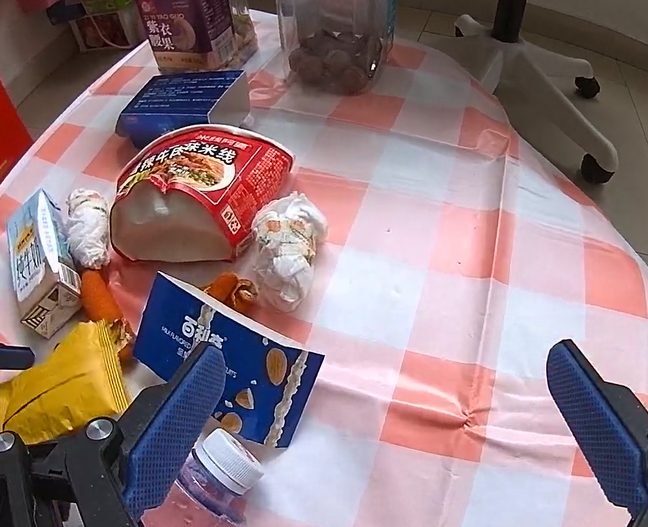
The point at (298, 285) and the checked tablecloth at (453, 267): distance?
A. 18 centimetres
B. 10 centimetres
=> B
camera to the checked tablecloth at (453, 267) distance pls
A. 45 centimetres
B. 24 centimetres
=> B
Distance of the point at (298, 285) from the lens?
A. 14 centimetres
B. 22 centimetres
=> B
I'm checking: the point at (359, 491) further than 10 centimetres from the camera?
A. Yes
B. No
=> A
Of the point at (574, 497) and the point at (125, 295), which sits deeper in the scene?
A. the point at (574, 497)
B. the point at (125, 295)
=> B
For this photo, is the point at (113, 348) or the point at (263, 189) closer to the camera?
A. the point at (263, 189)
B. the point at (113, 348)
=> B
